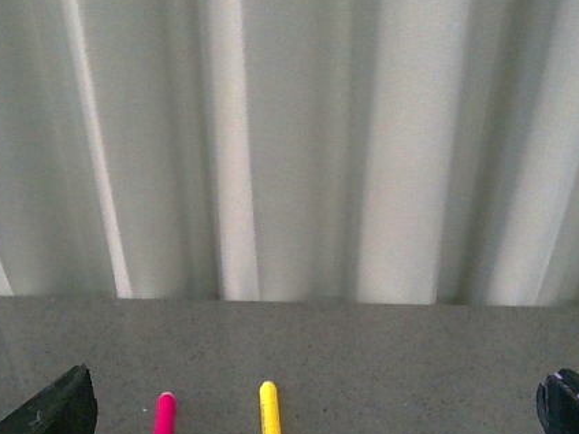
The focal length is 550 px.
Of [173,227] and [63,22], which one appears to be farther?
[173,227]

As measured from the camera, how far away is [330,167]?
0.611m

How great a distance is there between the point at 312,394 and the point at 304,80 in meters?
0.307

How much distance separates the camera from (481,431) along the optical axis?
0.462 metres

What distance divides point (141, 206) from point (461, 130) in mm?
354

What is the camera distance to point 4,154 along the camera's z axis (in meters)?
0.584

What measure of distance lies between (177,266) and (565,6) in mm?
484

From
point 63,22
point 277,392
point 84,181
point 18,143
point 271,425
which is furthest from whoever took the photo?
point 84,181

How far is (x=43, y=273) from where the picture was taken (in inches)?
26.16

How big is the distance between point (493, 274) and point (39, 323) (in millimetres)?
530

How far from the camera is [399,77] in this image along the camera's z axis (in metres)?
0.540

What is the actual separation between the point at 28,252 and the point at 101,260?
0.087m

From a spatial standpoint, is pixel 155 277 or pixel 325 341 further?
pixel 155 277

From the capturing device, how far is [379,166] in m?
0.587

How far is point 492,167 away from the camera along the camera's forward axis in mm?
612

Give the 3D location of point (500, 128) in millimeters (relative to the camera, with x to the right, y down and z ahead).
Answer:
(221, -93, 592)

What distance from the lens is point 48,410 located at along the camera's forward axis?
0.080 m

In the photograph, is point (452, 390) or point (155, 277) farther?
point (155, 277)

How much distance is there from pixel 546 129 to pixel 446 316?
0.736 feet

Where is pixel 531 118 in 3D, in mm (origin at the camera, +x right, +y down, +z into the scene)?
(240, -97, 560)

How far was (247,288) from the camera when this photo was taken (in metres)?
0.652

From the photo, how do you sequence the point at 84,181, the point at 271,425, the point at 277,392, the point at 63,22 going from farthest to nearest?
the point at 84,181 → the point at 63,22 → the point at 277,392 → the point at 271,425

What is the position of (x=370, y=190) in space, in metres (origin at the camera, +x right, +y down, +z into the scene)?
(0.087, -0.027, 0.604)
